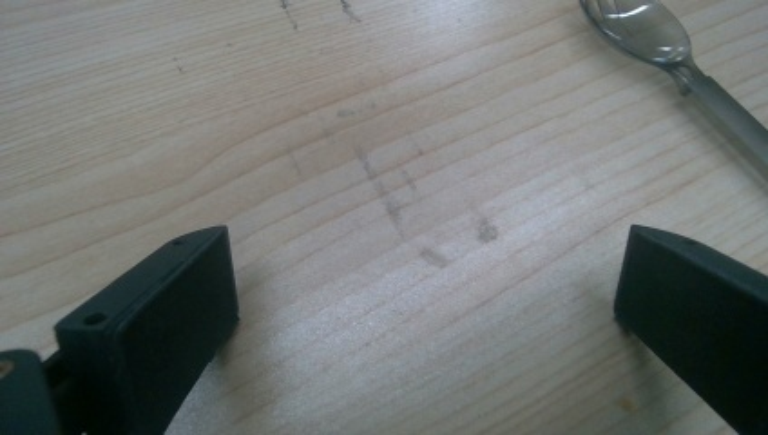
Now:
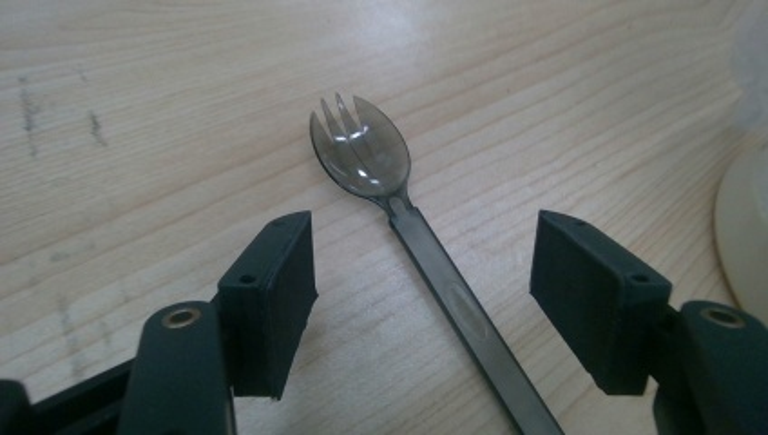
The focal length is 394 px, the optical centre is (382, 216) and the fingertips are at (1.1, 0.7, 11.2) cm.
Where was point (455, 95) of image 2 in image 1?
out of view
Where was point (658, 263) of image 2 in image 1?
out of view
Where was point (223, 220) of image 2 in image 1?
[496, 87]
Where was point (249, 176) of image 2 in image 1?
[509, 51]
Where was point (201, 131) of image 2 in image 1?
[449, 11]
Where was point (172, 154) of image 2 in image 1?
[427, 30]
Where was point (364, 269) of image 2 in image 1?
[655, 137]
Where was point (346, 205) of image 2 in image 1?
[619, 80]
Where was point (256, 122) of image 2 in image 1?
[502, 4]
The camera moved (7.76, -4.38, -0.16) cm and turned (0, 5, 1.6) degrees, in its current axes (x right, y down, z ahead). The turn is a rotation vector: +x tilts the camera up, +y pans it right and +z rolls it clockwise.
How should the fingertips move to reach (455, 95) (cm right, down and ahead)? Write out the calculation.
Match in image 1: out of view, so can't triangulate
Depth: about 16.3 cm
Right of the camera = (x - centre x) * depth / focal length = (455 - 382) * 16.3 / 394 = 3.0 cm
Down from the camera = (y - centre y) * depth / focal length = (95 - 216) * 16.3 / 394 = -5.0 cm
Offset = (right, down, depth) - fingertips = (3.0, -5.0, 16.3) - (1.1, 0.7, 11.2) = (1.9, -5.7, 5.1) cm
If I closed now, would that point be between the fingertips? no
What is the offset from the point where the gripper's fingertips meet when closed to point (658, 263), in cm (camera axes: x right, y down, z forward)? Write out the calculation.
Match in image 1: out of view, so can't triangulate
Depth: about 13.8 cm
Right of the camera = (x - centre x) * depth / focal length = (658 - 382) * 13.8 / 394 = 9.7 cm
Down from the camera = (y - centre y) * depth / focal length = (263 - 216) * 13.8 / 394 = 1.6 cm
Offset = (right, down, depth) - fingertips = (9.7, 1.6, 13.8) - (1.1, 0.7, 11.2) = (8.6, 0.9, 2.6) cm
If I closed now, would that point be between the fingertips? no
